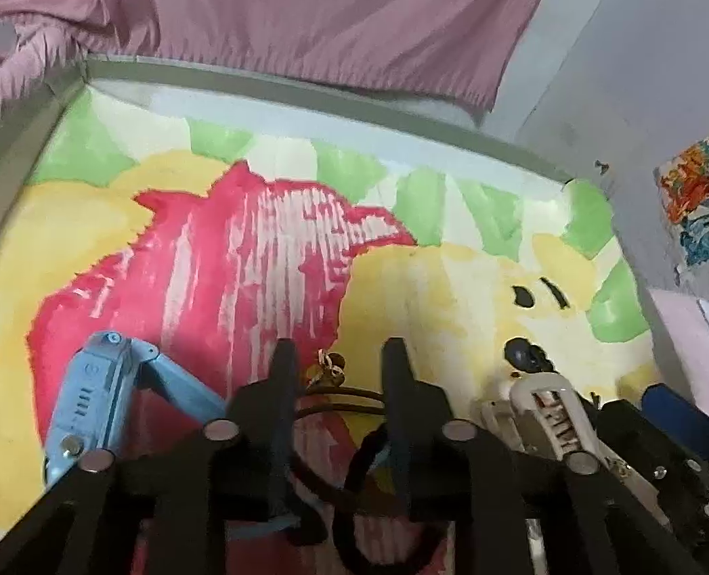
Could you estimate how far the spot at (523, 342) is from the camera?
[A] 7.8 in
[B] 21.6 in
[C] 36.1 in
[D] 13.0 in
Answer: A
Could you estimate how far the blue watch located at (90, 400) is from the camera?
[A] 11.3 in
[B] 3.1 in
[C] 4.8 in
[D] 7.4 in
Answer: B
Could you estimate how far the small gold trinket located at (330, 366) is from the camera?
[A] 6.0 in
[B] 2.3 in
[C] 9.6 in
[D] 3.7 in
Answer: A
